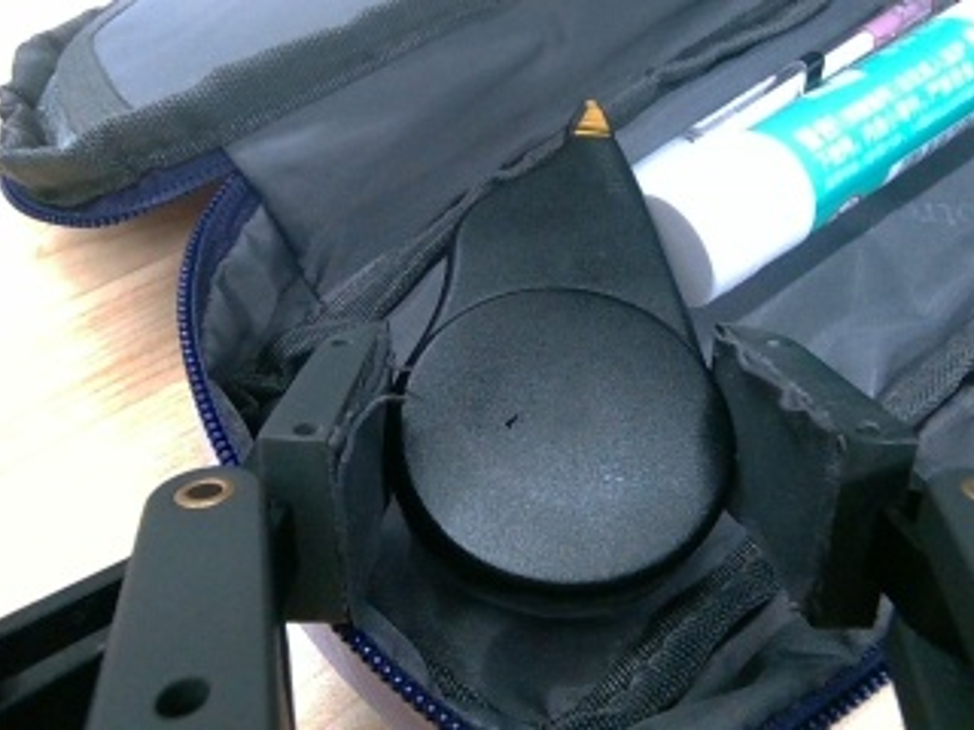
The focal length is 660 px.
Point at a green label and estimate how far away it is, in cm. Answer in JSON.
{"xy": [887, 111], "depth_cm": 12.8}
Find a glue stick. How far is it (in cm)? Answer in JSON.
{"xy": [744, 187], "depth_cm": 12.1}
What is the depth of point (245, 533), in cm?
6.1
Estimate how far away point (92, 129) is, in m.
0.110
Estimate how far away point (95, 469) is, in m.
0.134
